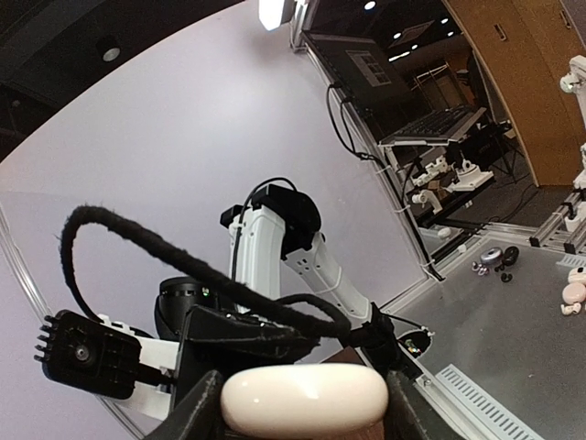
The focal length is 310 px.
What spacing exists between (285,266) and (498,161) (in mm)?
3519

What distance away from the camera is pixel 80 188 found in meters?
0.67

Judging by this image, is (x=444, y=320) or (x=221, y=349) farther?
(x=444, y=320)

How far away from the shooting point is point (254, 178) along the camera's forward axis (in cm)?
73.1

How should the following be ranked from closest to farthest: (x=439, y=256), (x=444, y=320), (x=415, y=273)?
(x=444, y=320), (x=415, y=273), (x=439, y=256)

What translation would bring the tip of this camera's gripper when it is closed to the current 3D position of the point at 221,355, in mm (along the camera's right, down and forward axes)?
(-47, 18, 68)

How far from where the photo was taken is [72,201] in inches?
26.30

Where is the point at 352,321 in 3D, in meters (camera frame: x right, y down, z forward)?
(0.088, 0.158, 0.513)

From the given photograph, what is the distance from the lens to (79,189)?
668 mm

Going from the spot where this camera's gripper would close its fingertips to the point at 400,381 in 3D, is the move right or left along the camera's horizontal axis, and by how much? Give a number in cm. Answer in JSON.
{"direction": "right", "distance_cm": 2.9}

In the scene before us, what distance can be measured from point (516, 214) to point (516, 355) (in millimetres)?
2310

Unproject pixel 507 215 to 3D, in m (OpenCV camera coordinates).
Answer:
(1.770, -0.116, 2.239)

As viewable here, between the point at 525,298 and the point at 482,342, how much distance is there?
0.13 meters

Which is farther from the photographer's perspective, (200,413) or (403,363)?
(403,363)

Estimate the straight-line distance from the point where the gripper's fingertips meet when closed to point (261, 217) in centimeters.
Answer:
29.3

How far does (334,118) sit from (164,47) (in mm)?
495

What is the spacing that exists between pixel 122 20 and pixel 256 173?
80.71 inches

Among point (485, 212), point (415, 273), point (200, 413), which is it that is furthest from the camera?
point (485, 212)

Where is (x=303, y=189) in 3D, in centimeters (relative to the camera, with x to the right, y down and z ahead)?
(0.6, -9.8, 75.0)

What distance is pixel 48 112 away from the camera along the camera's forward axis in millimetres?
2089

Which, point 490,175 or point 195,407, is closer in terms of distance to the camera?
point 195,407

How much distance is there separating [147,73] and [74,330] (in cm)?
77.3

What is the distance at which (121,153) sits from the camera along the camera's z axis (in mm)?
678

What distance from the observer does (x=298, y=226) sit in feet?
1.41

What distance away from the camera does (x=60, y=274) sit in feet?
2.23

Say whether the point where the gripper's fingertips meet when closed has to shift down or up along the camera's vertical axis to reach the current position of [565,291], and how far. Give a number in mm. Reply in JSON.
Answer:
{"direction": "down", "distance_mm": 60}

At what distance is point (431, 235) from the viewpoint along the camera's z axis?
1.07 meters
